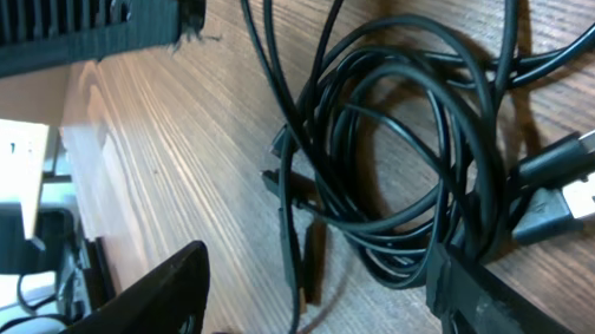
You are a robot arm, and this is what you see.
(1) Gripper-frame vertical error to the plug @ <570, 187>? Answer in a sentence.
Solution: Seen from the wrist camera, the plug @ <570, 187> sits off the gripper axis vertically, at 12mm up.
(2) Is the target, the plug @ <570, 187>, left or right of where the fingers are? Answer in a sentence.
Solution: With the gripper as reference, the plug @ <570, 187> sits to the right.
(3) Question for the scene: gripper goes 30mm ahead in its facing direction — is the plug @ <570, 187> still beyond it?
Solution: No
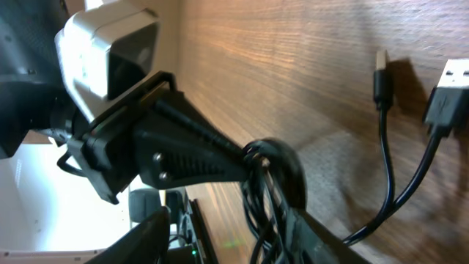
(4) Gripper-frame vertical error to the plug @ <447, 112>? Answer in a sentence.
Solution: Seen from the wrist camera, the plug @ <447, 112> sits off the gripper axis vertically, at 37mm up.
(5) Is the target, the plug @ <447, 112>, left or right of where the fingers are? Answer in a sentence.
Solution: With the gripper as reference, the plug @ <447, 112> sits to the right.
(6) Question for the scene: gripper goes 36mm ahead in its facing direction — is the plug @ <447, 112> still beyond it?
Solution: No
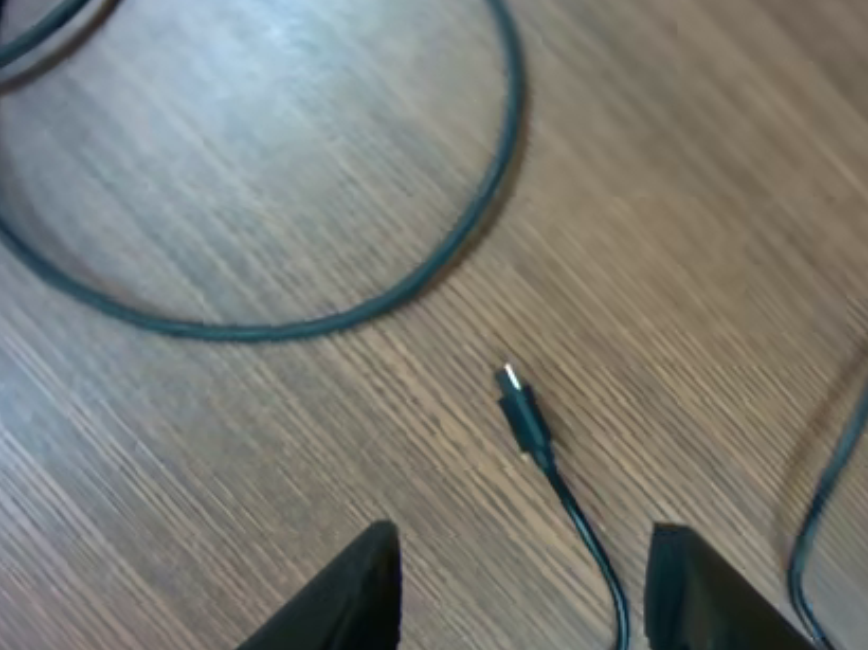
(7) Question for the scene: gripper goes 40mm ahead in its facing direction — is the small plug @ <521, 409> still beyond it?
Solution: Yes
